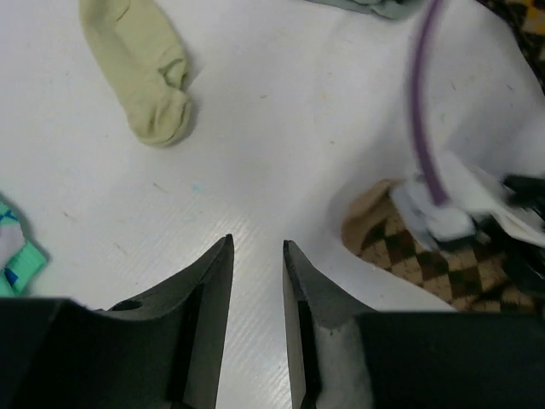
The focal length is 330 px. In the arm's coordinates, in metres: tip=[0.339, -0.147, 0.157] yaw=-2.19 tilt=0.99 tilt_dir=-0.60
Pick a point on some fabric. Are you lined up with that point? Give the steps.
Fabric: pixel (137, 48)
Going straight down, the gripper lands at: (270, 244)
Error right in the picture ≈ -0.123 m
Error up in the picture ≈ 0.175 m
Picture right, in the arm's axes = (cos(yaw), sin(yaw)) = (cos(-2.19), sin(-2.19)) = (-0.580, -0.814)
Picture up, in the arm's axes = (-sin(yaw), cos(yaw)) = (0.814, -0.580)
Move = error right × picture right + error up × picture up = -0.123 × (-0.580, -0.814) + 0.175 × (0.814, -0.580) = (0.214, -0.001) m
Goal = tip + move = (0.339, -0.147) + (0.214, -0.001) = (0.553, -0.148) m
Length of the move = √(0.214² + (-0.001)²) = 0.214 m
Lined up (within 0.02 m)? 0.214 ≥ 0.02, so no
